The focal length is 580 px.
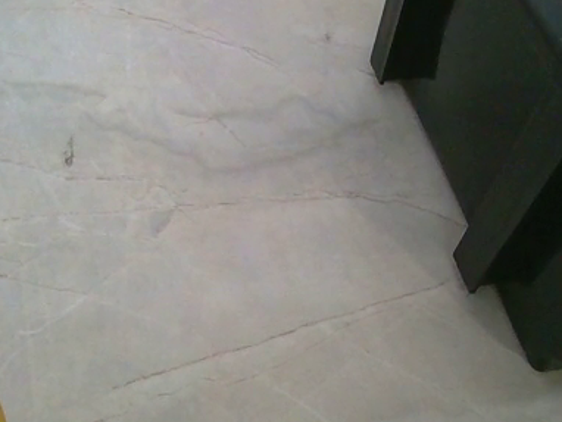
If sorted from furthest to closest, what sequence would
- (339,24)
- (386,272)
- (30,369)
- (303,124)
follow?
1. (339,24)
2. (303,124)
3. (386,272)
4. (30,369)

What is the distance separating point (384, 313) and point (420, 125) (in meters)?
0.080

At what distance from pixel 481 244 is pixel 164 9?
0.162 meters

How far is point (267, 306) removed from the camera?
0.537 feet

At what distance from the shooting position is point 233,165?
0.194 m

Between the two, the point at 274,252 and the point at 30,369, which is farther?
the point at 274,252

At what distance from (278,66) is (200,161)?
57 millimetres

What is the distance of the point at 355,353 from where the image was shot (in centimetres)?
15.7

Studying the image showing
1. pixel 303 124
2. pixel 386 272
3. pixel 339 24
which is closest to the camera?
pixel 386 272

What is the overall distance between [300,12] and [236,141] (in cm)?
8.1

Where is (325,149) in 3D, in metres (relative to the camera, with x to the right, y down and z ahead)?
(0.016, -0.022, 0.201)

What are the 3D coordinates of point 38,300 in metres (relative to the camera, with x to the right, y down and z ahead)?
(-0.067, 0.025, 0.160)

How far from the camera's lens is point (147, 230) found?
17.6cm

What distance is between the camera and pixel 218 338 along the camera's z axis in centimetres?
15.7

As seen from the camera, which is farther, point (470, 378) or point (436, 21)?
point (436, 21)

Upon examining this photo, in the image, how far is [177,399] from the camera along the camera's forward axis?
0.480 feet

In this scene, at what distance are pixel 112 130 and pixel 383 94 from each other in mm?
101

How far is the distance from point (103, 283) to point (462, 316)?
10.3 cm

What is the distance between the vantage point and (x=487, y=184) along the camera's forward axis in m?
0.167

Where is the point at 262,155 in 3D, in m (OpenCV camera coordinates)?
(-0.006, -0.019, 0.198)

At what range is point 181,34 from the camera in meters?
0.233

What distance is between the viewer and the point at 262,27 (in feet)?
0.787

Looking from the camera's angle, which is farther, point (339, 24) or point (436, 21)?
point (339, 24)
